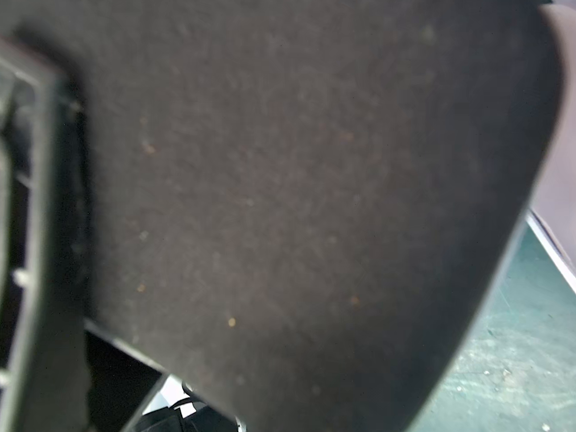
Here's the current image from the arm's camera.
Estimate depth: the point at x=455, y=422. 0.222m
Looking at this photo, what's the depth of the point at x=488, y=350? 0.208m
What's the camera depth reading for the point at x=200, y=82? 0.046m
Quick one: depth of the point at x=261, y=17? 0.043m
